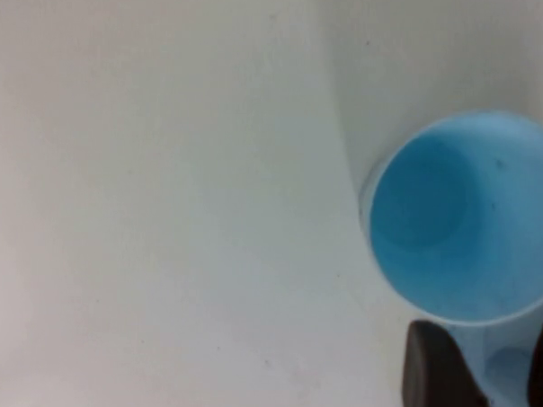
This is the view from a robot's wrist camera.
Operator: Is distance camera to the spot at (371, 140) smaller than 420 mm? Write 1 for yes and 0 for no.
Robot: 1
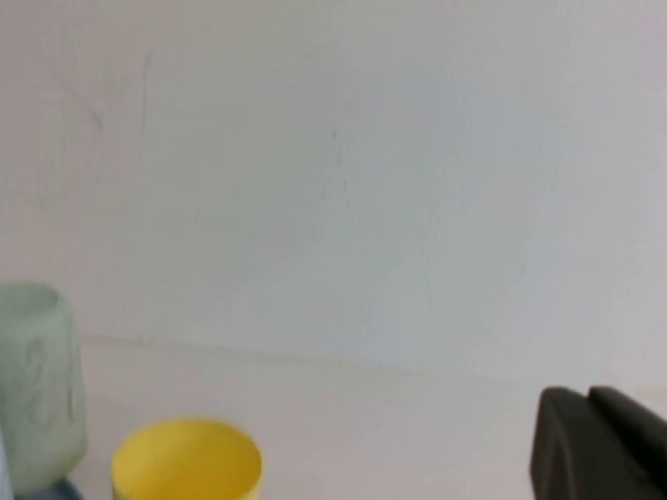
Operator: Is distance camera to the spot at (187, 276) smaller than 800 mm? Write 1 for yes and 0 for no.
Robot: 1
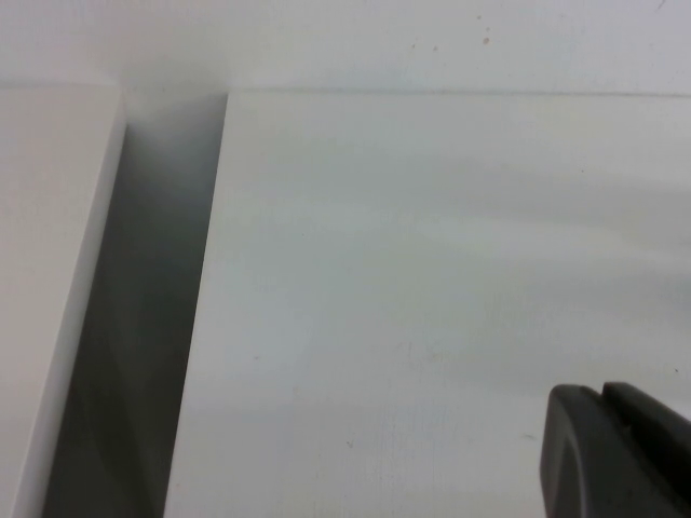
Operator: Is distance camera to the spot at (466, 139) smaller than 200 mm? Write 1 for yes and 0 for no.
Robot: 0
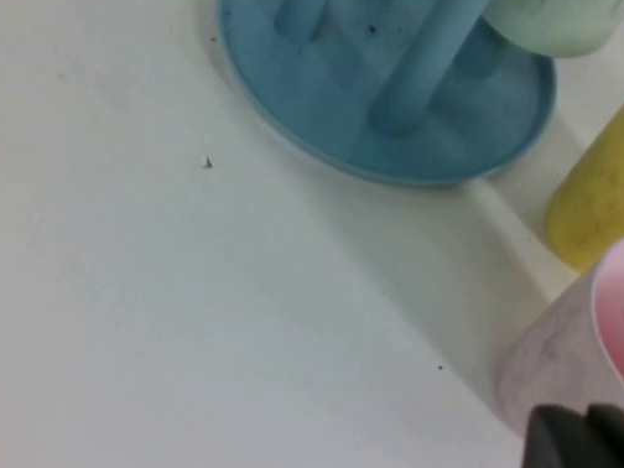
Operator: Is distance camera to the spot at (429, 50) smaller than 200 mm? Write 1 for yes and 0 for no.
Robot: 0
